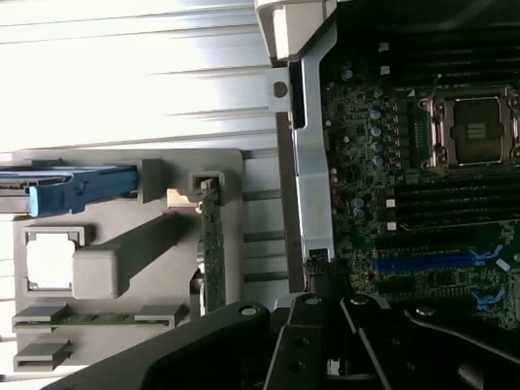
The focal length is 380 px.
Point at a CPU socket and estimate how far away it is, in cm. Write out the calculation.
Pixel: (475, 123)
Opposite edges: (472, 90), (476, 171)
Size in pixels = √((476 - 472)² + (171 - 90)²) = 81 px
Actual size ≈ 7.4 cm
Distance = focal length · actual size / size in pixels = 380 · 7.4 / 81 = 34.7 cm
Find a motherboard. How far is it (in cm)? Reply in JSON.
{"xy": [471, 142], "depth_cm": 34.5}
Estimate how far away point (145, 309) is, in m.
0.354
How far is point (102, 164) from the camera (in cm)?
34.6
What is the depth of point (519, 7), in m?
0.296
